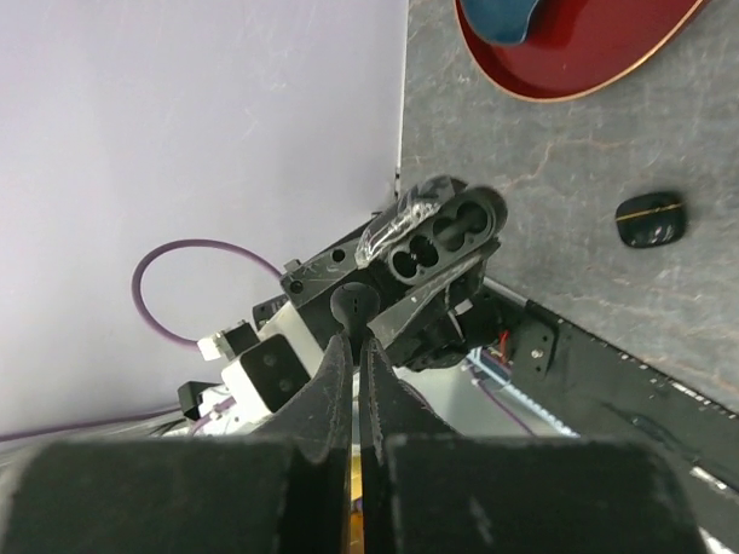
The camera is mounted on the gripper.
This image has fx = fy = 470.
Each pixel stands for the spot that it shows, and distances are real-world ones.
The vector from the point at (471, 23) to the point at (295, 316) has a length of 38.3 cm.
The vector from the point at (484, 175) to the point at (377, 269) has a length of 36.2 cm.
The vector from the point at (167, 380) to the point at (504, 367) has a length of 53.3 cm.
